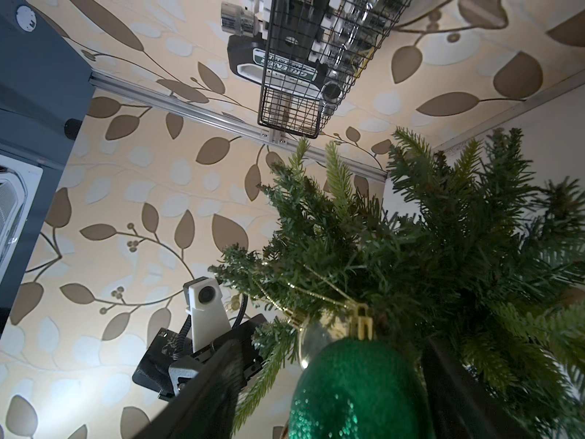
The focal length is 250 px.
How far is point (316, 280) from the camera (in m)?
0.151
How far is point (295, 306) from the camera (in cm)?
15.6
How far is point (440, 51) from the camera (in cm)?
38.3
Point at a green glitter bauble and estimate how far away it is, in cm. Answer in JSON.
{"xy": [358, 394], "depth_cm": 7.5}
